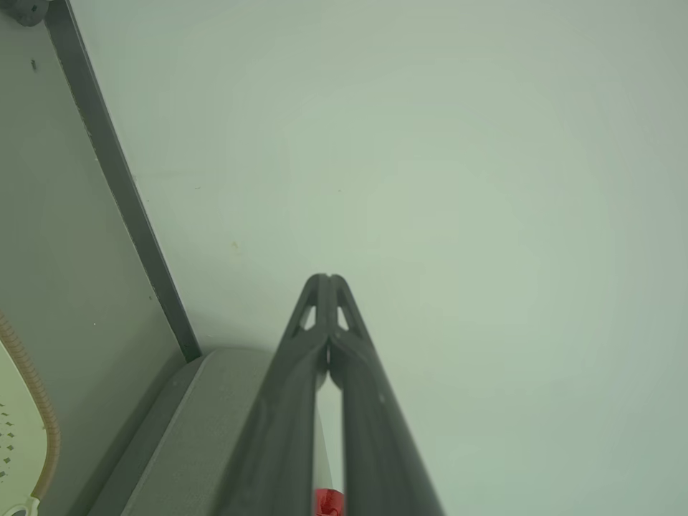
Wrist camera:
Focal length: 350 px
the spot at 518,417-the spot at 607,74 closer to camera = The spot at 607,74.
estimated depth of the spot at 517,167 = 0.572 m.
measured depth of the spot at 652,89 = 0.496 m.
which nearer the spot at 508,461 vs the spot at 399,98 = The spot at 399,98.
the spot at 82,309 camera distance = 0.569 m.
